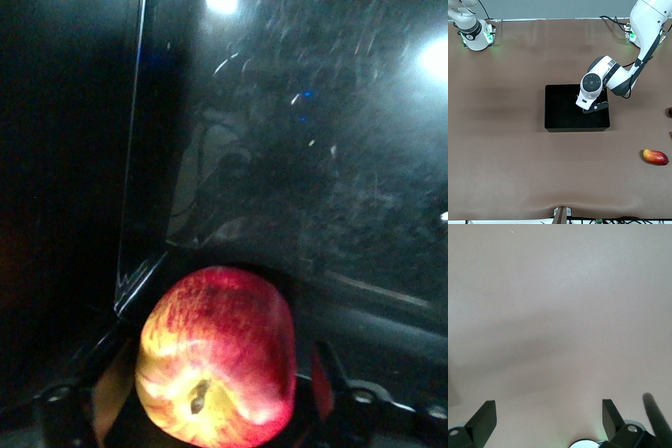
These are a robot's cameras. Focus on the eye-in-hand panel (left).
Prompt: In this image, how far are the gripper's fingertips from the apple near (213, 358)? Round it.
Response: 3 cm

